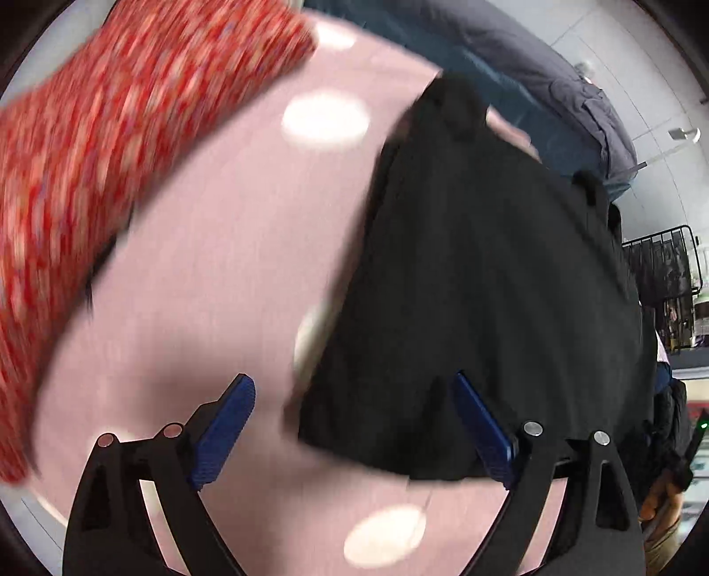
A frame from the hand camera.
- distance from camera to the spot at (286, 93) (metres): 0.186
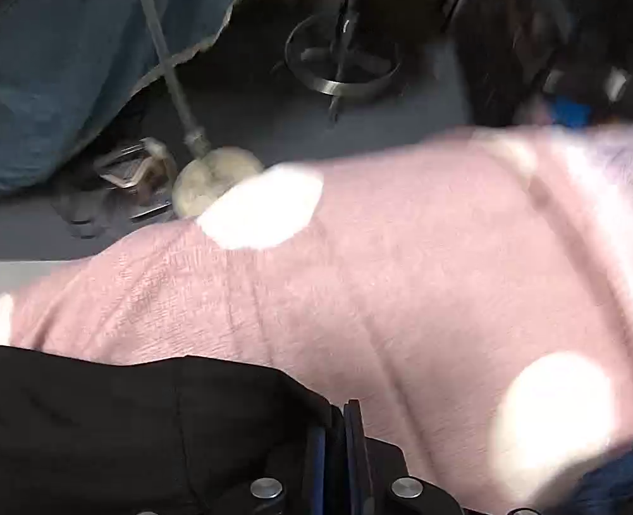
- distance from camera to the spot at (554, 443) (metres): 0.135
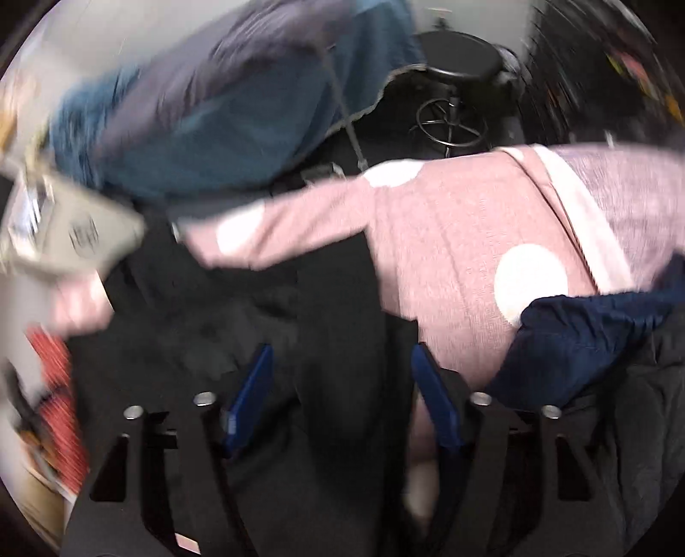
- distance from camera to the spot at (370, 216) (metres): 0.243
